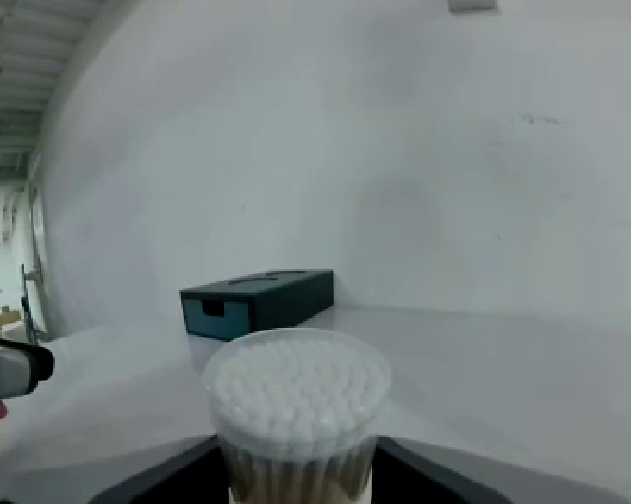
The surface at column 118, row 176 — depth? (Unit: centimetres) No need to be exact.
The depth is 90 cm.
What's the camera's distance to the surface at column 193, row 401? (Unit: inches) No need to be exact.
The surface at column 193, row 401 sits about 7 in away.
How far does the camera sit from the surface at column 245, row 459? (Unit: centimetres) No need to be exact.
Depth: 6 cm.
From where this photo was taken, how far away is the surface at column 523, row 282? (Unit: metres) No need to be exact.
Depth: 0.35 m.
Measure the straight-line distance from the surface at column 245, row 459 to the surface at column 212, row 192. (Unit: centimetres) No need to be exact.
About 67 cm.
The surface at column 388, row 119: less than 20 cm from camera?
nope
